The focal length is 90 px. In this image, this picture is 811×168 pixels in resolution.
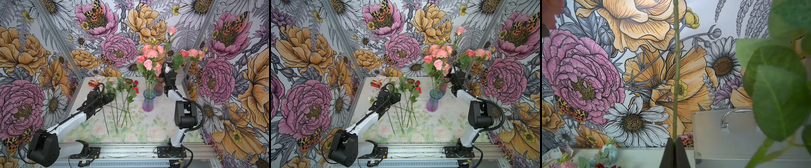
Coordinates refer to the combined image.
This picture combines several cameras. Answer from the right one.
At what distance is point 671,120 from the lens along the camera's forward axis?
373mm

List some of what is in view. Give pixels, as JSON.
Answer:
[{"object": "green stem", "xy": [677, 72]}]

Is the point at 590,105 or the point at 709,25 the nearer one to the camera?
the point at 709,25

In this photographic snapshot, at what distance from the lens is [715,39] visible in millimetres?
250

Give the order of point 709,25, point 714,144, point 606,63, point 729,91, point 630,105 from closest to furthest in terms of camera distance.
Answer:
point 714,144 → point 709,25 → point 729,91 → point 606,63 → point 630,105

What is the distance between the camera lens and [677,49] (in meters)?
0.26

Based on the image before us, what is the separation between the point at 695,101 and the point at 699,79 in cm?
7.5

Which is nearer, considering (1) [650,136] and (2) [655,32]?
(2) [655,32]

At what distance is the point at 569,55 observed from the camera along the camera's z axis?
326 mm

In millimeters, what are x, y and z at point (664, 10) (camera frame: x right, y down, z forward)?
(-26, -185, 242)

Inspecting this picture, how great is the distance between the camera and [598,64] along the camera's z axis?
12.79 inches

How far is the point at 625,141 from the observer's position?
0.46 meters

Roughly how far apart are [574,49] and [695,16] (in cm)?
39.9

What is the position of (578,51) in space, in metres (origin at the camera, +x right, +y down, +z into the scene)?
(-0.323, -0.114, 0.317)

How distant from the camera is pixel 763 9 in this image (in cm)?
21.4

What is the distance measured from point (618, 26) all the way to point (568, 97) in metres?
0.37

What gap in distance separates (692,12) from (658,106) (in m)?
0.29

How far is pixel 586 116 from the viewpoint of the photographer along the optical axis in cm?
43.2
